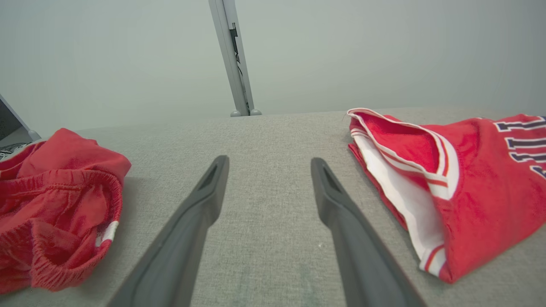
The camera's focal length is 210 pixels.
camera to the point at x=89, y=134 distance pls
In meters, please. 0.46 meters.
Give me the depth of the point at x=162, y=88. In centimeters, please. 70 centimeters.
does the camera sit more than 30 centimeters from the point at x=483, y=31 Yep.
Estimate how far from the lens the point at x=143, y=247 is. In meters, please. 0.20 meters.
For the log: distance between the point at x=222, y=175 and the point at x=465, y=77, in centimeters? 76 centimeters.
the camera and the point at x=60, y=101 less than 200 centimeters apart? Yep.
